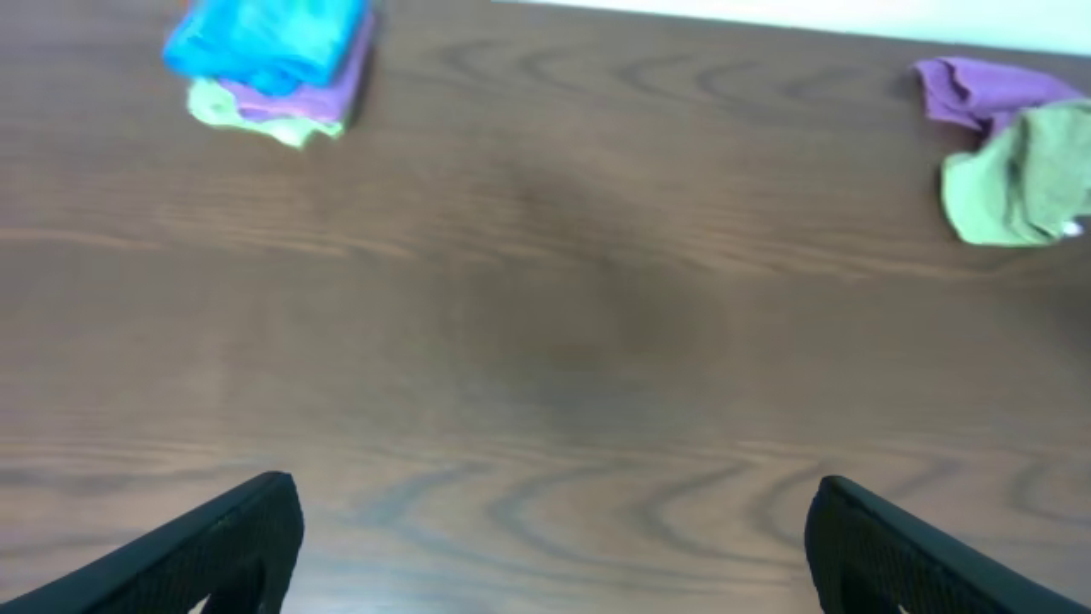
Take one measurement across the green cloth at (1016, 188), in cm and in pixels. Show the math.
Real size ≈ 13.1 cm
Opposite edges: (1016, 121), (1016, 244)
Size in the image = 244 - 121 = 123 px
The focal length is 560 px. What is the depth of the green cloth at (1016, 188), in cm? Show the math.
Depth = focal length · real size / size in the image = 560 · 13.1 / 123 = 59.6 cm
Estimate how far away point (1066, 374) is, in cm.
53.8
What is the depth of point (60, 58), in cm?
53.6
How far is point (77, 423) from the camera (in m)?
0.411
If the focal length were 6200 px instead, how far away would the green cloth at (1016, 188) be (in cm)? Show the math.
Depth = focal length · real size / size in the image = 6200 · 13.1 / 123 = 660.3 cm
